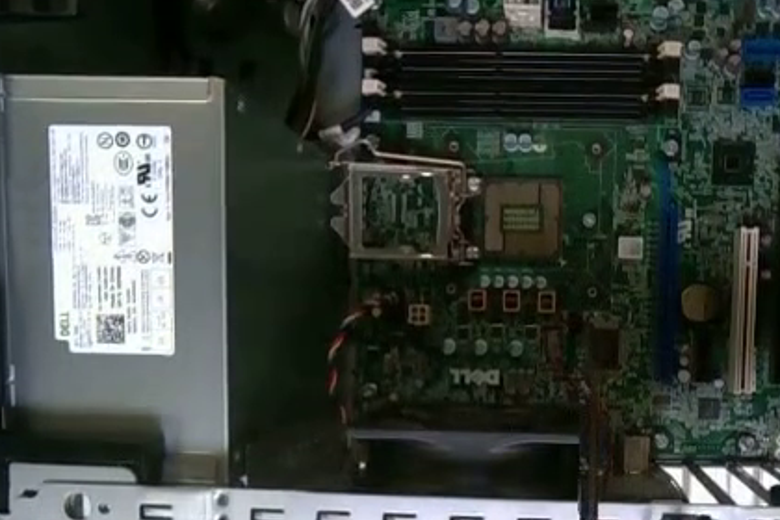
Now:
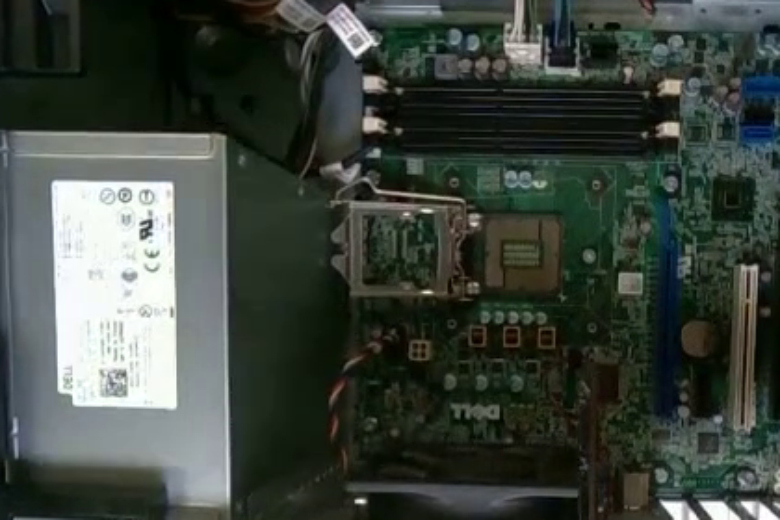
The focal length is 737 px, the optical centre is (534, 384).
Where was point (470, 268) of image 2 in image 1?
[470, 232]
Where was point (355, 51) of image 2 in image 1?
[354, 11]
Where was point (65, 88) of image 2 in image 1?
[63, 40]
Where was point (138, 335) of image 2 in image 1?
[135, 280]
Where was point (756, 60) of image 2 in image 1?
[757, 23]
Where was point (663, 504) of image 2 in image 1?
[664, 468]
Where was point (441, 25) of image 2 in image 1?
out of view
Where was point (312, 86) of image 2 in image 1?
[312, 49]
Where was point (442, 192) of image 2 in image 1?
[442, 155]
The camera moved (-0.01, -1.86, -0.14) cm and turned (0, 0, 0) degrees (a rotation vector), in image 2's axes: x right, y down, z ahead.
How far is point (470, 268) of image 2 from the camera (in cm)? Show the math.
Match in image 1: (470, 232)
Lens distortion: small
With the camera's turn undone = (470, 232) rotated by (0, 0, 0) degrees = (470, 232)
Disparity in y = 232 - 268 = -36 px
Pixels from centre = 232 - 384 = -152 px
Depth = (focal length · move down - pixels from centre · move ahead) / disparity = (737 · (-1.86) - (-152) · (-0.14)) / (-36) = (-1370.82 - 21.28) / (-36) = -1392.1 / (-36) = 38.7 cm
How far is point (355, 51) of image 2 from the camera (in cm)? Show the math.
Match in image 1: (354, 11)
Lens distortion: small
With the camera's turn undone = (354, 11) rotated by (0, 0, 0) degrees = (354, 11)
Disparity in y = 11 - 51 = -40 px
Pixels from centre = 11 - 384 = -373 px
Depth = (focal length · move down - pixels from centre · move ahead) / disparity = (737 · (-1.86) - (-373) · (-0.14)) / (-40) = (-1370.82 - 52.22) / (-40) = -1423.04 / (-40) = 35.6 cm
